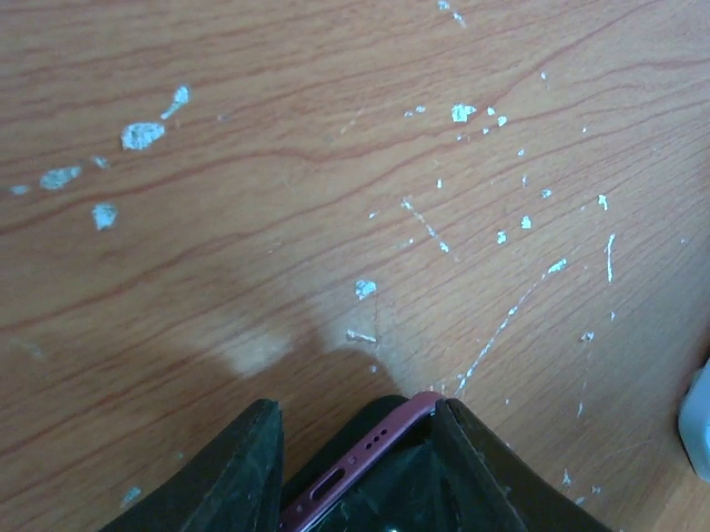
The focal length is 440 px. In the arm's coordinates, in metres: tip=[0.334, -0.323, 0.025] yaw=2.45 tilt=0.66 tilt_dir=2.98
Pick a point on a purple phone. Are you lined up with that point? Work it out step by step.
Purple phone: pixel (308, 507)
Going straight down, the gripper lands at: (324, 402)
Offset right in the picture ≈ -0.007 m
Offset up in the picture ≈ -0.023 m
Picture right, in the arm's axes = (cos(yaw), sin(yaw)) = (cos(2.45), sin(2.45)) = (-0.770, 0.638)
Picture up, in the arm's axes = (-sin(yaw), cos(yaw)) = (-0.638, -0.770)
Move = offset right * picture right + offset up * picture up = -0.007 * (-0.770, 0.638) + (-0.023) * (-0.638, -0.770) = (0.020, 0.013) m
New position = tip + move = (0.334, -0.323) + (0.020, 0.013) = (0.354, -0.310) m
Distance to move = sqrt(0.020^2 + 0.013^2) = 0.024 m
Lined up (within 0.02 m)? 0.024 >= 0.02, so no
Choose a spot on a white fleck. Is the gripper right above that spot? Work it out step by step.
White fleck: pixel (139, 135)
Going straight down, the gripper lands at: (324, 402)
Offset right in the picture ≈ -0.038 m
Offset up in the picture ≈ 0.060 m
Picture right, in the arm's axes = (cos(yaw), sin(yaw)) = (cos(2.45), sin(2.45)) = (-0.770, 0.638)
Picture up, in the arm's axes = (-sin(yaw), cos(yaw)) = (-0.638, -0.770)
Move = offset right * picture right + offset up * picture up = -0.038 * (-0.770, 0.638) + 0.060 * (-0.638, -0.770) = (-0.009, -0.070) m
New position = tip + move = (0.334, -0.323) + (-0.009, -0.070) = (0.325, -0.393) m
Distance to move = sqrt((-0.009)^2 + (-0.070)^2) = 0.071 m
Lined up (within 0.02 m)? 0.071 >= 0.02, so no
